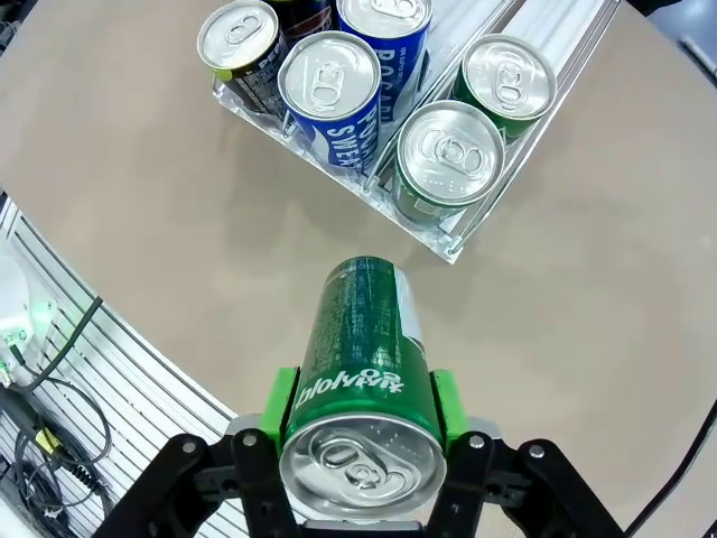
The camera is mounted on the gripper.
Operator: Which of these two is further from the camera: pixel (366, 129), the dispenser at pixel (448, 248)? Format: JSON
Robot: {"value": "dispenser at pixel (448, 248)"}
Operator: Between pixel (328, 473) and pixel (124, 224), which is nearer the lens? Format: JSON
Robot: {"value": "pixel (328, 473)"}
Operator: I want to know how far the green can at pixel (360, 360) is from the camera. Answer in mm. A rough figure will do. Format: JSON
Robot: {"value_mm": 118}
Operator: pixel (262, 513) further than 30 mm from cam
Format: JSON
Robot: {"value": true}
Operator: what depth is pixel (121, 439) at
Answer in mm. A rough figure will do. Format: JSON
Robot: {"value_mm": 491}
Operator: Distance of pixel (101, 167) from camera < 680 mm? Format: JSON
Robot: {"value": true}
